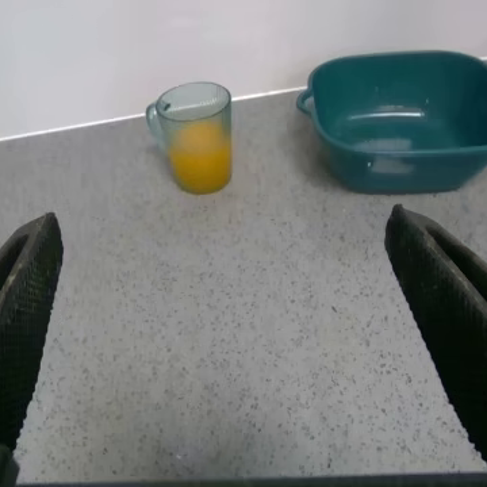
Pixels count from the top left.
<question>Teleop here, how wide is the orange liquid at pixel <200, 160> so I can set the jaws?
1: 7 centimetres 2: 5 centimetres</question>
<answer>1</answer>
<question>How far away does the teal tray at pixel <414, 121> sit from the point where this was shot?
1: 37 centimetres 2: 57 centimetres</question>
<answer>2</answer>
<question>Which sits further from the lens, the orange liquid at pixel <200, 160> or the grey tabletop at pixel <214, 298>?
1: the grey tabletop 2: the orange liquid</question>
<answer>2</answer>
